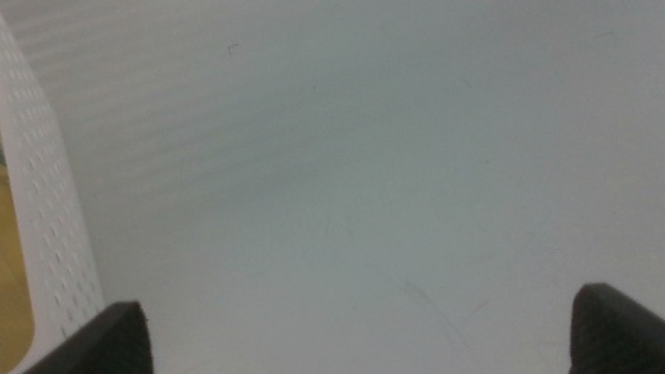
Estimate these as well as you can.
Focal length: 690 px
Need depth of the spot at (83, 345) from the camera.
The depth is 99 mm.

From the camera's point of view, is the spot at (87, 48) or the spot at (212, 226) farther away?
The spot at (87, 48) is the farther one.

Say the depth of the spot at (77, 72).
Close to 539 mm.

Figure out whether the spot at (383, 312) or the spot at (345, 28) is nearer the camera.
The spot at (383, 312), I think.

